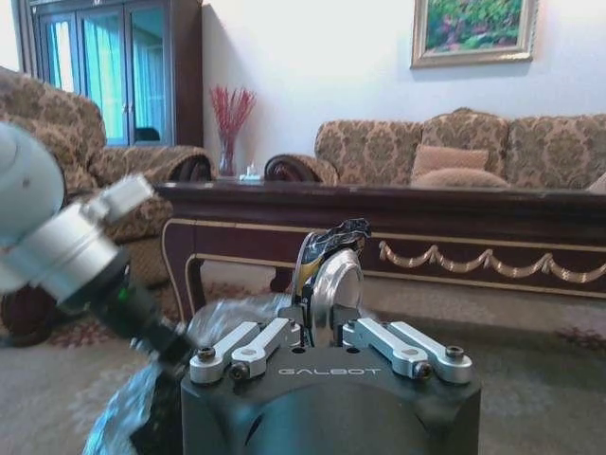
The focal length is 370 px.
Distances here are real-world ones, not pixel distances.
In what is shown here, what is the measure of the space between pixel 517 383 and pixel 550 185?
169.1 cm

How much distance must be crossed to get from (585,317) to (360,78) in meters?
2.195

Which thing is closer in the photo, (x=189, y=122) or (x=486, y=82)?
(x=486, y=82)

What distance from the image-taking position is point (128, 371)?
1.004 m

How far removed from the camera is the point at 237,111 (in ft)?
10.399

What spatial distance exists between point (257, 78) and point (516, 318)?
267.6 cm

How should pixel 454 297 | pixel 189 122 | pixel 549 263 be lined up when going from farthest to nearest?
pixel 189 122
pixel 454 297
pixel 549 263

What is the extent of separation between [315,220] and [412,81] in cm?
232.0

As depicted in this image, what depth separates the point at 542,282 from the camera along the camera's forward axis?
2.495 ft

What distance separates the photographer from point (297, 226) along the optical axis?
91.3 cm

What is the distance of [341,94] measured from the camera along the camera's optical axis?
2.956 metres

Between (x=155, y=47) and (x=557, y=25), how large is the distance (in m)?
2.975

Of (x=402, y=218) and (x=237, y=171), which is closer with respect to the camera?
(x=402, y=218)

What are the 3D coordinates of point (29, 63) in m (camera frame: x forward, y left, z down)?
(3.375, 2.458, -1.520)

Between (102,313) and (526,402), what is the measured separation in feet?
3.274

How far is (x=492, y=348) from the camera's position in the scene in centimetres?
119.6

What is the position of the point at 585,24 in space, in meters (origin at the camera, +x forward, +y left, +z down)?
(2.384, -1.862, -1.330)

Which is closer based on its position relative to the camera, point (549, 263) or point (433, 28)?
point (549, 263)

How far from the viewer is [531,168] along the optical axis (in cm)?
227.6

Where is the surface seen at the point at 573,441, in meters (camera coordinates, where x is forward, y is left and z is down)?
(0.769, -0.576, 0.442)

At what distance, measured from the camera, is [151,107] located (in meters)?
3.191

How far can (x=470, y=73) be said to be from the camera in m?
2.639

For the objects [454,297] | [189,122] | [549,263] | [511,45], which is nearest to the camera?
[549,263]
